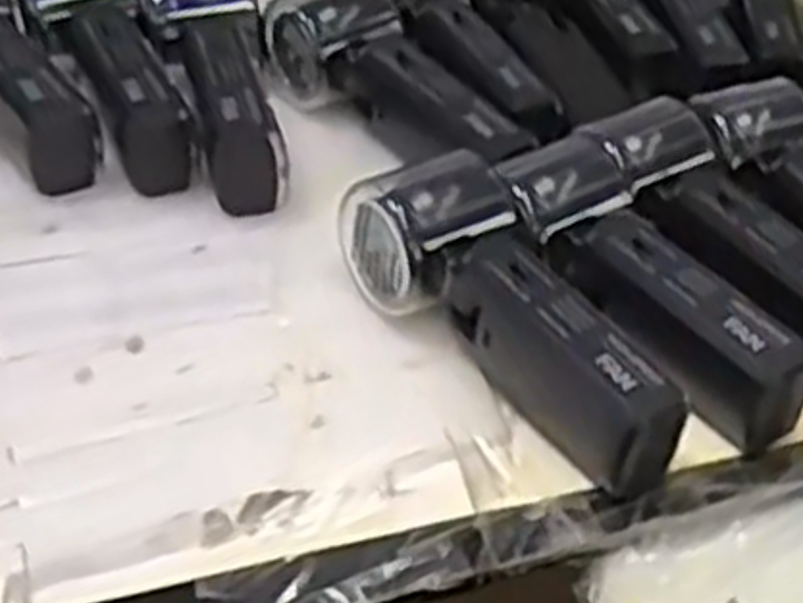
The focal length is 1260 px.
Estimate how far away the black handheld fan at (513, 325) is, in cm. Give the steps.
Edge pixels: (360, 181), (661, 482)
Physical size ≈ 16.5 cm
Size in the image = √((661 − 360)² + (482 − 181)²) = 426 px
Distance from the camera = focal length × physical size ÷ size in the image = 1260 × 16.5 ÷ 426 = 48.8 cm
